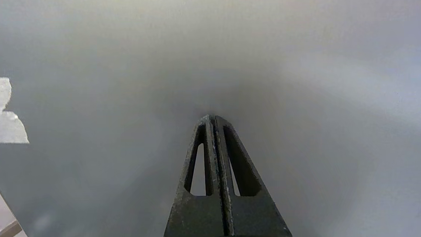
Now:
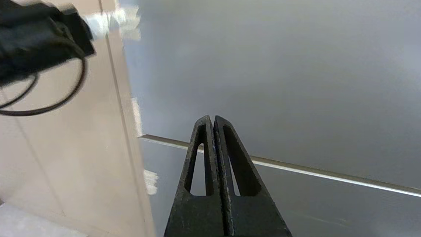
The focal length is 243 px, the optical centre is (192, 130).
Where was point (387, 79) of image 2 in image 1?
out of view
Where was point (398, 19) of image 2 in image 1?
out of view
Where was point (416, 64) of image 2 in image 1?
out of view
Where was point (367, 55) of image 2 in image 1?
out of view
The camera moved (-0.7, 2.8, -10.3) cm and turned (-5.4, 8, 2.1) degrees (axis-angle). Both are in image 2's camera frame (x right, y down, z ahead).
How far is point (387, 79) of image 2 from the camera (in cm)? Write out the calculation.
Same point in image 1: out of view, so can't triangulate
Depth by eye ≈ 33.4 cm
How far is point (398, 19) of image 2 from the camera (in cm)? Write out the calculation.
Same point in image 1: out of view, so can't triangulate
Depth by eye ≈ 29.5 cm
